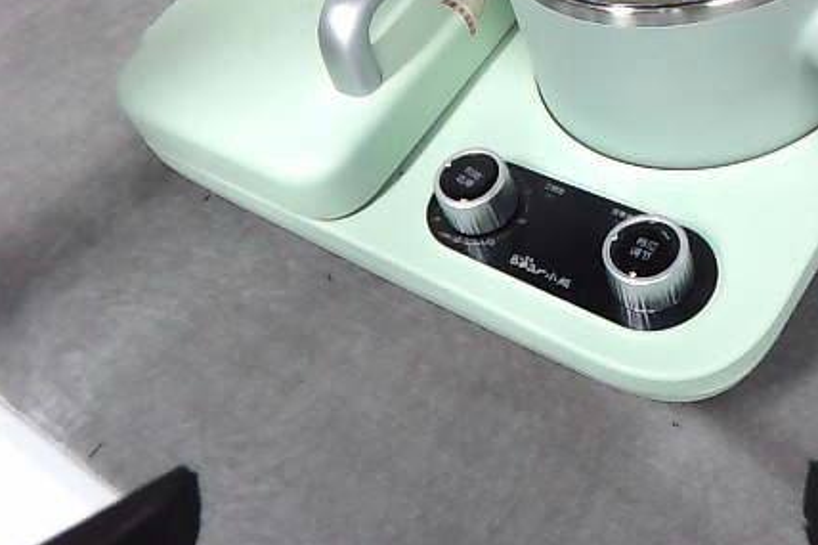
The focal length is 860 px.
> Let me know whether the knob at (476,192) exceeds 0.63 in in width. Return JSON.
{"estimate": true}
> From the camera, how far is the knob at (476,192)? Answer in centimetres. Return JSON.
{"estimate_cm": 36.2}
